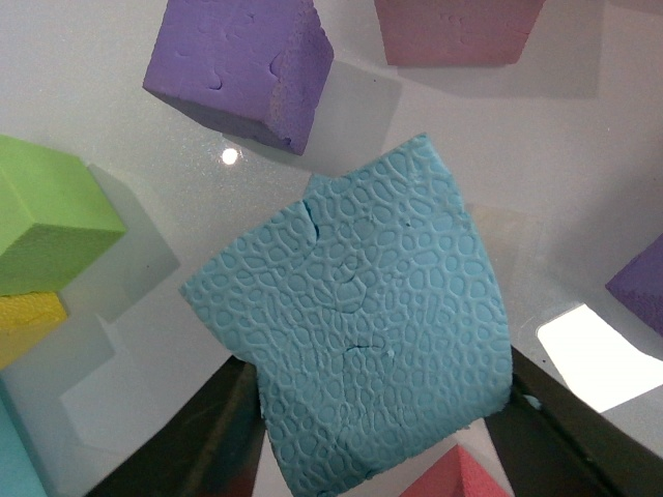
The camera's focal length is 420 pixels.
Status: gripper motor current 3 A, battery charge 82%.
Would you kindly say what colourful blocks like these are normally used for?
Building and playing
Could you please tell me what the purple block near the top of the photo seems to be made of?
It seems to be made of foam.
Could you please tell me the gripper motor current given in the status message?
The gripper motor current is 3 A.
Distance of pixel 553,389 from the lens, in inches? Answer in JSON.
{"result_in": 3.0}
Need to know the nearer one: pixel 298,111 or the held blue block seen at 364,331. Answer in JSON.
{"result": "held blue block seen at 364,331"}
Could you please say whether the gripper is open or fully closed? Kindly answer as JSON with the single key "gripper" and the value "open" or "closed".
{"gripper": "open"}
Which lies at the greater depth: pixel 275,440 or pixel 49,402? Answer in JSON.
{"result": "pixel 49,402"}
